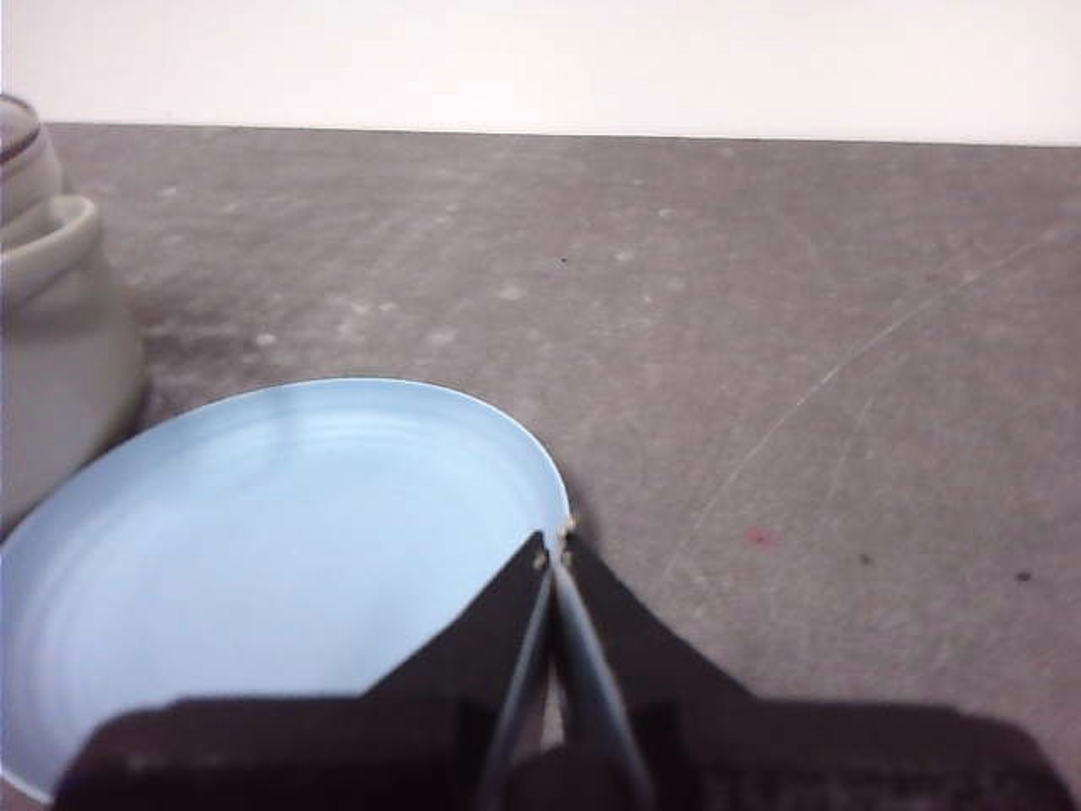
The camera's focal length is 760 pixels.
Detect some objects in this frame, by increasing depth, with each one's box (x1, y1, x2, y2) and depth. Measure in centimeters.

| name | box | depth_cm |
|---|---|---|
| beige ceramic jar | [0, 96, 144, 532] | 29.0 |
| light blue plate | [0, 378, 569, 801] | 29.9 |

